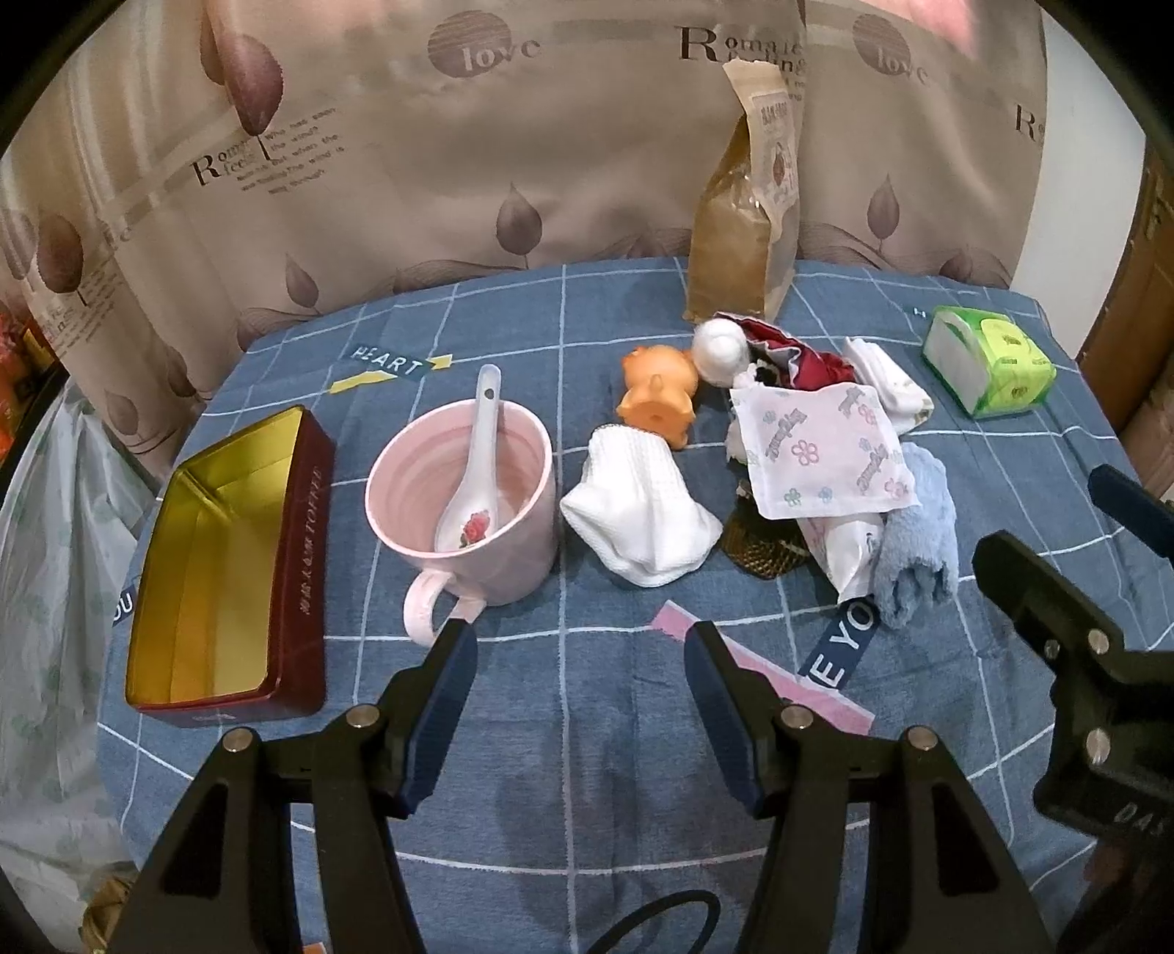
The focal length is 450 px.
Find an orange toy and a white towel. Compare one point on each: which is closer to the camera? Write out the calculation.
Orange toy: pixel (658, 376), depth ≈ 28.7 cm
White towel: pixel (629, 508), depth ≈ 22.2 cm
Compare the depths: 22.2 < 28.7
Answer: white towel
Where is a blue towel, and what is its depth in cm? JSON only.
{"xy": [915, 571], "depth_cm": 17.6}
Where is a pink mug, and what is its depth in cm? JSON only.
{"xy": [417, 472], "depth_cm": 24.2}
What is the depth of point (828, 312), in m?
0.376
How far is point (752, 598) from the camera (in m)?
0.235
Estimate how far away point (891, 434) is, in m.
0.209
